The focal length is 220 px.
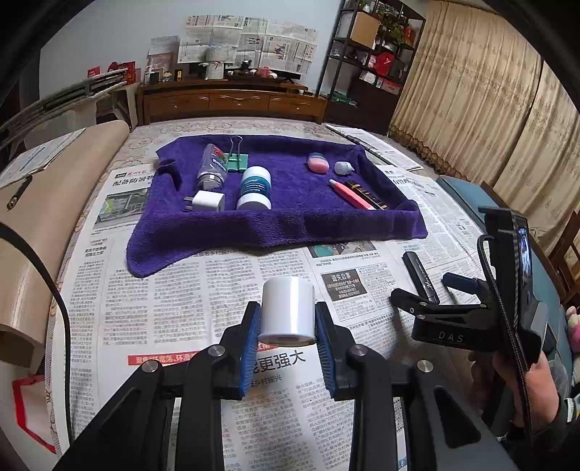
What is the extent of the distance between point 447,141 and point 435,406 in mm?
2736

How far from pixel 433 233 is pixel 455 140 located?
2.353m

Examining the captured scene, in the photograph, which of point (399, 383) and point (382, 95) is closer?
point (399, 383)

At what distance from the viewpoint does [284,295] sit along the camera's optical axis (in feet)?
0.349

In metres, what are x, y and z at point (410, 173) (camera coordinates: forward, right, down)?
(0.481, 0.316, -0.201)

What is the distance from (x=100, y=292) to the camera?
5.87 inches

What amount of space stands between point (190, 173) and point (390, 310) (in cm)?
30.6

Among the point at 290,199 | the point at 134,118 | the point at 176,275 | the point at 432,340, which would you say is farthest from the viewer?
the point at 134,118

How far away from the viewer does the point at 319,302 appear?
115mm

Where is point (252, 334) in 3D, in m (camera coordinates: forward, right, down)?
(0.094, -0.015, 0.037)

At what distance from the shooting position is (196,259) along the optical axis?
7.78 inches

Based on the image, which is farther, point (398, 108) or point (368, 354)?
point (398, 108)

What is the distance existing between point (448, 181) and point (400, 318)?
97.3 centimetres

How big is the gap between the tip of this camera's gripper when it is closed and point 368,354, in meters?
0.064

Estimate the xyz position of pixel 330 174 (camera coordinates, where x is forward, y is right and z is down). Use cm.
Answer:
(35.2, 7.3, -13.0)

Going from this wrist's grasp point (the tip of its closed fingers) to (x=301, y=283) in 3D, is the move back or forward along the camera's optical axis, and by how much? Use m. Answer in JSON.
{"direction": "back", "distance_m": 0.020}

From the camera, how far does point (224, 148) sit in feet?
1.065

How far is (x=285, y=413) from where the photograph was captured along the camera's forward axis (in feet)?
0.415

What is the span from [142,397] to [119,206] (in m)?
0.264

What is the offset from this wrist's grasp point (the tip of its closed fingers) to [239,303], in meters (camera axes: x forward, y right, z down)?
(0.048, -0.038, 0.008)

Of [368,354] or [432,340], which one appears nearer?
[368,354]

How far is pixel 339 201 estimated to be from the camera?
0.990 feet

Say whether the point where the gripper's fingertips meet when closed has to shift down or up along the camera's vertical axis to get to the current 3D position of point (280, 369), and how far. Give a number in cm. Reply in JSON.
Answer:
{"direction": "down", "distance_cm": 5.1}

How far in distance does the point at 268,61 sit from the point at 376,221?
2171 mm

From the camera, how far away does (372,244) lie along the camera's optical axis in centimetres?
26.2

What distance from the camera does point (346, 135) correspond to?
21.58 inches

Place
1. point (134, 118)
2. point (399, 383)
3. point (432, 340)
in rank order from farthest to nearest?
point (134, 118)
point (432, 340)
point (399, 383)
